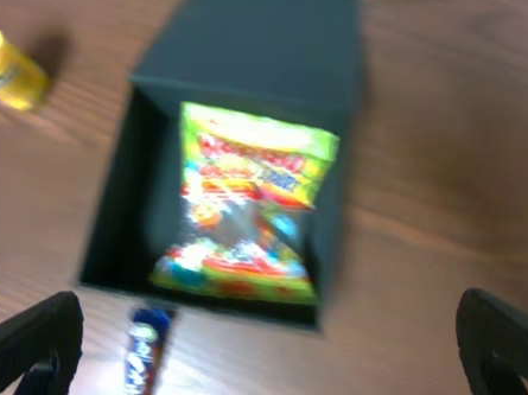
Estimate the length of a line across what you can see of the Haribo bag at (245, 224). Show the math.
Physical size ≈ 16.3 cm
Edges: (232, 296), (265, 118)
Apparent size = √((265 − 232)² + (296 − 118)²) = 181 px
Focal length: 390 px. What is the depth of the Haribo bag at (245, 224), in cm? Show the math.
Distance = focal length × physical size / apparent size = 390 × 16.3 / 181 = 35.1 cm
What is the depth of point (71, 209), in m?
0.40
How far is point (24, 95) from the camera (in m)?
0.41
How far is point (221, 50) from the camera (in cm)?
38.8
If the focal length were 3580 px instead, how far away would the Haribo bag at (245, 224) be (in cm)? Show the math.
Distance = focal length × physical size / apparent size = 3580 × 16.3 / 181 = 322.4 cm
